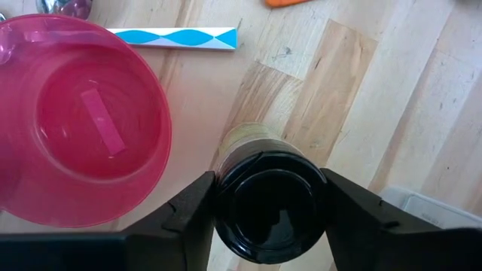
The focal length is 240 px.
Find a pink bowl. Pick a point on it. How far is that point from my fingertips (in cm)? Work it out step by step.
Where the fingertips would meet: pixel (265, 180), depth ≈ 11.0 cm
Pink bowl: pixel (86, 120), depth ≈ 17.3 cm
Ahead = object depth - fingertip depth = 17.3 - 11.0 = 6.3 cm
Right of the fingertips ≈ -12.2 cm
Down from the fingertips ≈ -3.2 cm
Total distance = √(ahead² + right² + down²) = √(6.3² + (-12.2)² + (-3.2)²) = 14.1 cm
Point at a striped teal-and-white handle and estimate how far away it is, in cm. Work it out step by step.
Location: (203, 38)
Edge pixels: (123, 39), (236, 39)
Size in the image = 236 - 123 = 113 px
Physical size ≈ 7.4 cm
Depth = focal length · physical size / size in the image = 240 · 7.4 / 113 = 15.7 cm
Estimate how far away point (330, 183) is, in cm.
9.0
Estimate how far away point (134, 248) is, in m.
0.04
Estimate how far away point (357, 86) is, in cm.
18.8
